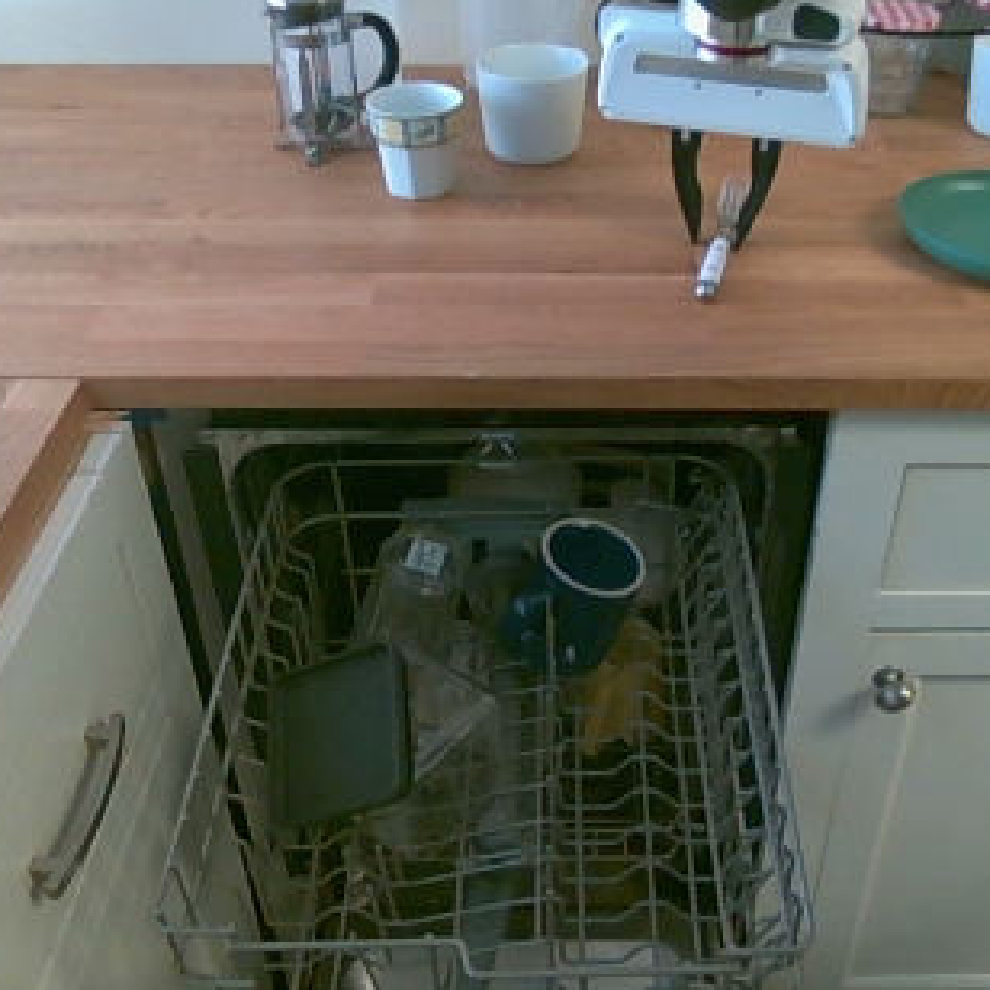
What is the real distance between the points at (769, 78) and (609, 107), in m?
0.124
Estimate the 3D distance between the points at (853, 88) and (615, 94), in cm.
17.6
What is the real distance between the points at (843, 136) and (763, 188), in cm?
7.6
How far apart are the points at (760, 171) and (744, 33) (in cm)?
11.8
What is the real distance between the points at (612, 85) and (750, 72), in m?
0.104
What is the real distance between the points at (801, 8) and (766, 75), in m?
0.062
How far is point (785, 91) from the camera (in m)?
0.911
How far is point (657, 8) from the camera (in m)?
0.918
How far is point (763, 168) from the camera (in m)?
0.960
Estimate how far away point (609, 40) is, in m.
0.930
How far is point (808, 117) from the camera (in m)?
0.917
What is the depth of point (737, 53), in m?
0.892
